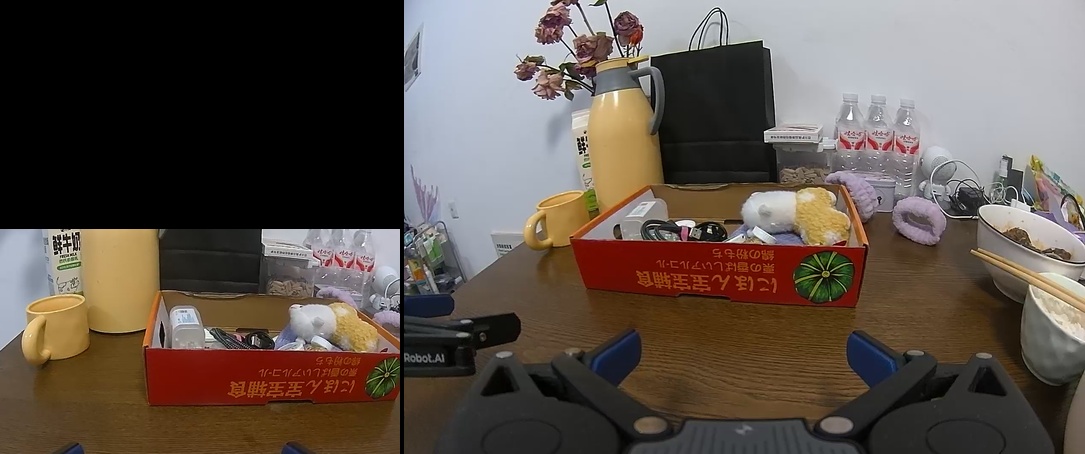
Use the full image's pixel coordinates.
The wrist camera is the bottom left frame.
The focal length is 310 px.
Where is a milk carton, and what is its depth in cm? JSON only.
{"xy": [63, 249], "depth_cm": 54.4}
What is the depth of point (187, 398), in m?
0.34
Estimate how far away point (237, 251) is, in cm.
59.5
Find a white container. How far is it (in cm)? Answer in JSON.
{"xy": [185, 330], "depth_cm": 38.1}
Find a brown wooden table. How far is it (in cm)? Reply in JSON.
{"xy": [102, 423], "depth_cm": 31.4}
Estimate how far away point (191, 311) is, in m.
0.43
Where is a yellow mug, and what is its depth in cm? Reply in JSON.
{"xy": [56, 328], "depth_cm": 41.8}
